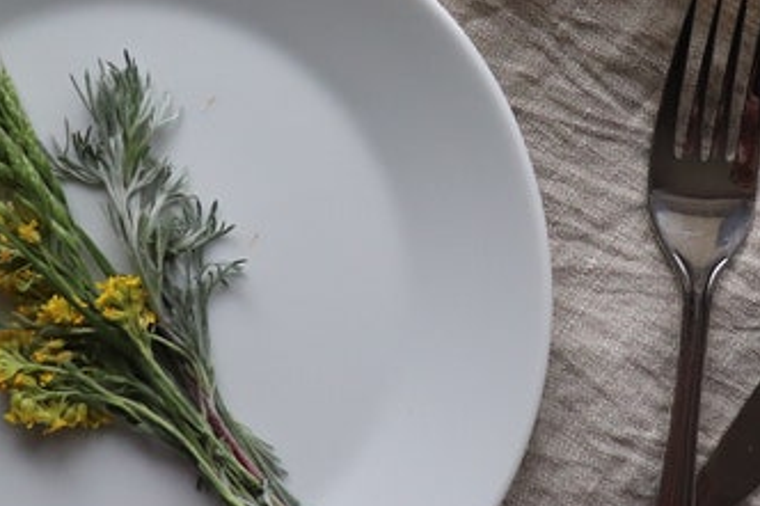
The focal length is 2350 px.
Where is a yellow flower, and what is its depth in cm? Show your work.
Location: (53, 413)
Endpoints: (5, 408), (111, 417)
Size in pixels = sqrt((111 - 5)^2 + (417 - 408)^2) = 106 px
True size ≈ 2.5 cm
Depth = focal length * true size / size in pixels = 2350 * 2.5 / 106 = 55.4 cm
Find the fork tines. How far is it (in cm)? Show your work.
Location: (726, 92)
Endpoints: (697, 159), (740, 1)
Size in pixels = sqrt((740 - 697)^2 + (159 - 1)^2) = 164 px
True size ≈ 4.1 cm
Depth = focal length * true size / size in pixels = 2350 * 4.1 / 164 = 58.8 cm
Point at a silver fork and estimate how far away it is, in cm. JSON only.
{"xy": [694, 253], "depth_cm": 58.8}
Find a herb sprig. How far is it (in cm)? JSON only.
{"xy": [74, 285], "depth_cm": 55.8}
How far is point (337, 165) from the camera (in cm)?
58.2
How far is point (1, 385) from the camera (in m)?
0.556
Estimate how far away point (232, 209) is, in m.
0.577
